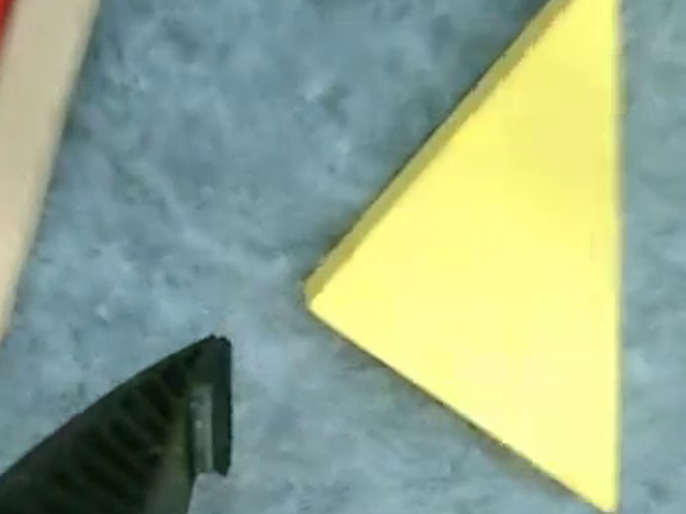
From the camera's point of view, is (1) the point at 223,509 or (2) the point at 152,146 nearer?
(2) the point at 152,146

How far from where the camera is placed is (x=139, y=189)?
132 mm

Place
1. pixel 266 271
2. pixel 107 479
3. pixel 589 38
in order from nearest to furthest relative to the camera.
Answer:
pixel 107 479, pixel 589 38, pixel 266 271

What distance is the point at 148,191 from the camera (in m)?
0.13

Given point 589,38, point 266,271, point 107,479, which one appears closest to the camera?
point 107,479

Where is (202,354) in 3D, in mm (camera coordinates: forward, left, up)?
(114, 19, -13)

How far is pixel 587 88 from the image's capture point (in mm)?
119

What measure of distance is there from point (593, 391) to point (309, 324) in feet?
0.15

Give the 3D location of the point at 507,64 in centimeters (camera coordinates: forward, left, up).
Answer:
(12.0, -2.3, 2.7)

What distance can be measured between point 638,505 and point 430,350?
0.05 metres

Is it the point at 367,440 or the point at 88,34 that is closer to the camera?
the point at 88,34

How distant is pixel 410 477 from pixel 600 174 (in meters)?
0.07

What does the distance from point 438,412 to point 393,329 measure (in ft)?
0.08

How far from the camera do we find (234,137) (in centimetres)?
12.9

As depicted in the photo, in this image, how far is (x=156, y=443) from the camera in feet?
0.33

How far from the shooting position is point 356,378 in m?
0.15

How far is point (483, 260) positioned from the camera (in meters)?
0.13

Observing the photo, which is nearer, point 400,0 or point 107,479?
point 107,479

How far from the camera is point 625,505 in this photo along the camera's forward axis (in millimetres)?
157

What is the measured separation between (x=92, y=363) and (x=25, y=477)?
5.4 centimetres

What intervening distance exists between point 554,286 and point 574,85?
31mm

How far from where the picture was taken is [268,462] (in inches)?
6.04

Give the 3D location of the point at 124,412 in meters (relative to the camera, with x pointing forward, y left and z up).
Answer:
(0.104, 0.027, -0.019)
